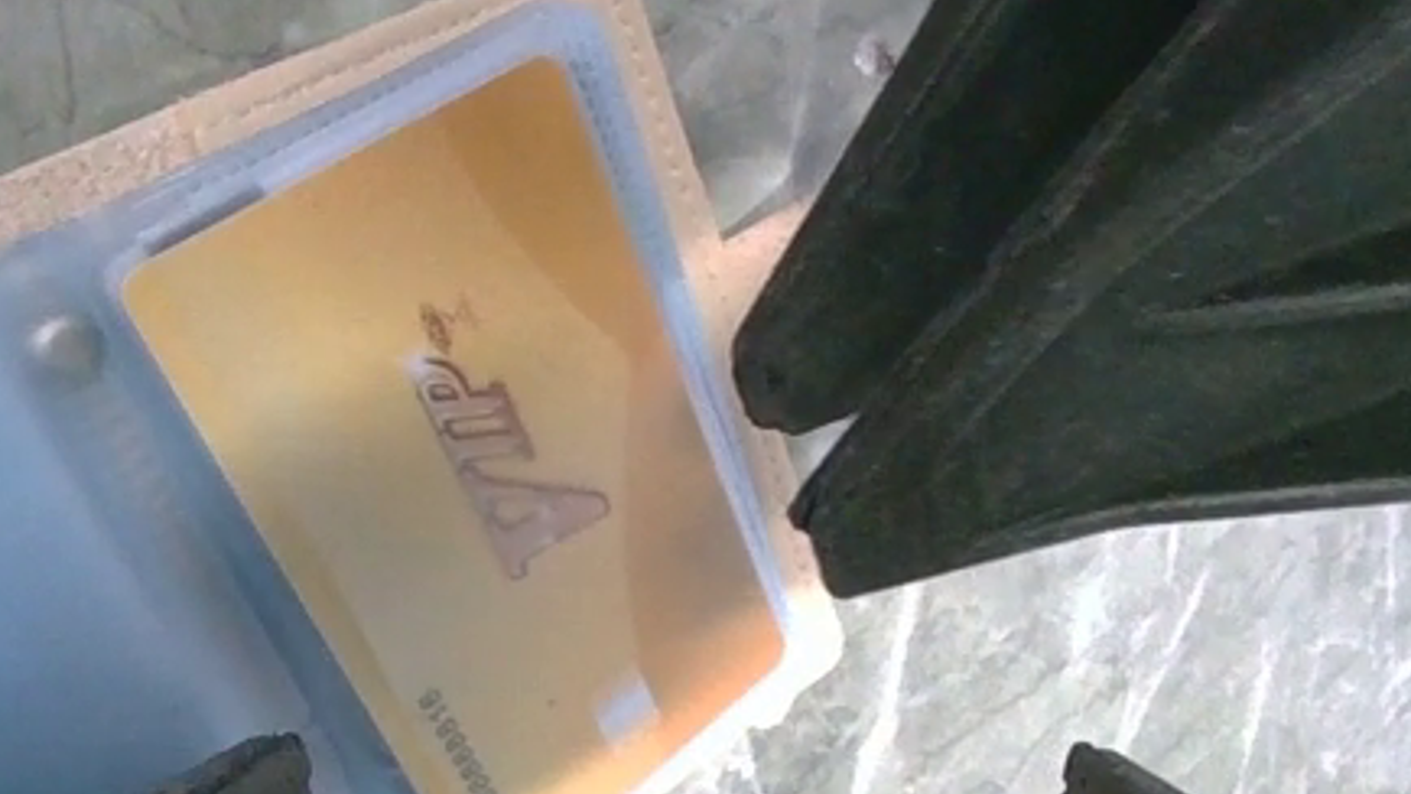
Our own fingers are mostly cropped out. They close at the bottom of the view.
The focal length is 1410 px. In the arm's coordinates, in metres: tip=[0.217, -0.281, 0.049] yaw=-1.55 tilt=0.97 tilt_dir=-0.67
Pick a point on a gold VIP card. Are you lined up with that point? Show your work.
Gold VIP card: pixel (401, 327)
Spot straight below the gripper: (523, 712)
Gap right in the image: about -0.015 m
Gap up in the image: about 0.046 m
Image right, in the arm's axes = (cos(yaw), sin(yaw)) = (cos(-1.55), sin(-1.55)) = (0.021, -1.000)
Image up, in the arm's axes = (-sin(yaw), cos(yaw)) = (1.000, 0.021)
Move = gap right * image right + gap up * image up = -0.015 * (0.021, -1.000) + 0.046 * (1.000, 0.021) = (0.046, 0.016) m
Goal = tip + move = (0.217, -0.281) + (0.046, 0.016) = (0.263, -0.265) m
Distance to move = sqrt(0.046^2 + 0.016^2) = 0.049 m
Lined up (within 0.02 m)? 0.049 >= 0.02, so no
